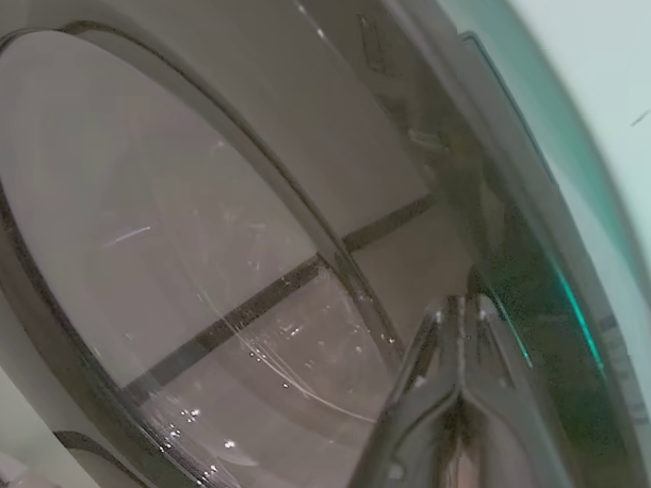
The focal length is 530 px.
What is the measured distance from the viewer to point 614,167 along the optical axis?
132mm

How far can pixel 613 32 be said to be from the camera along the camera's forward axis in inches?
4.67

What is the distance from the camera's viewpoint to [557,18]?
0.415 feet

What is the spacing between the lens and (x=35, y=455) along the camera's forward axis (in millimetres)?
931

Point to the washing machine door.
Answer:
[179, 271]

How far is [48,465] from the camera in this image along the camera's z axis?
0.908 metres

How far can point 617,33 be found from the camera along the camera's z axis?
11.8 cm
